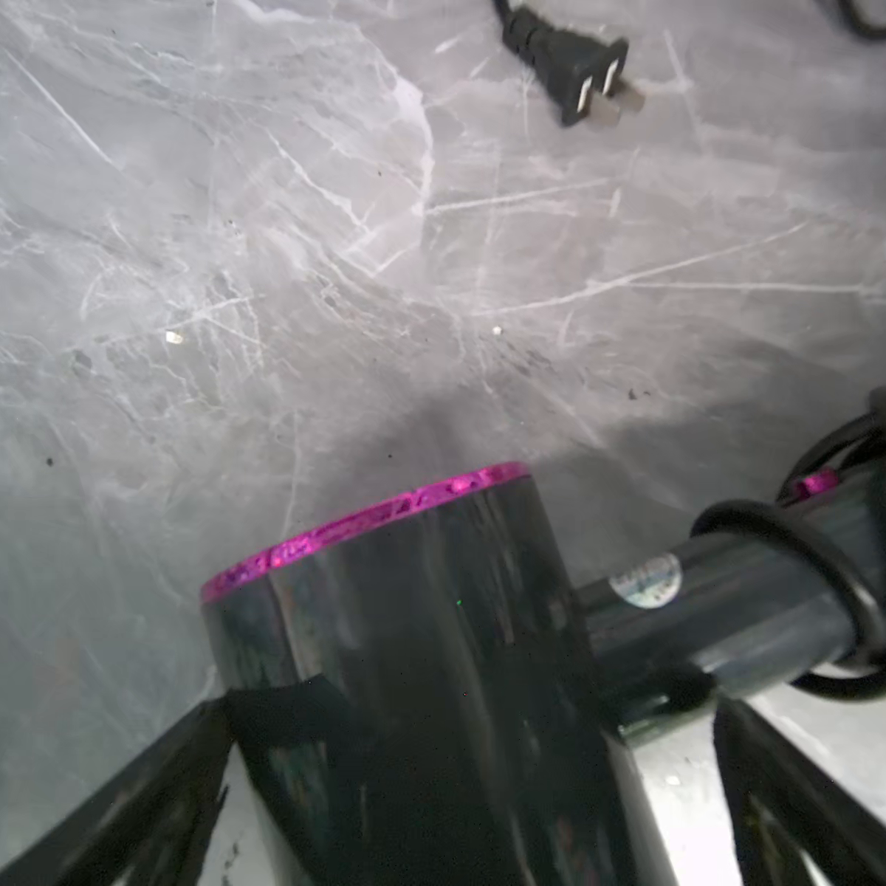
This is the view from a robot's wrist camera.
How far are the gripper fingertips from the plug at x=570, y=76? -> 0.193 metres away.
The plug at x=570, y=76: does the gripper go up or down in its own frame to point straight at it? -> The gripper should go up.
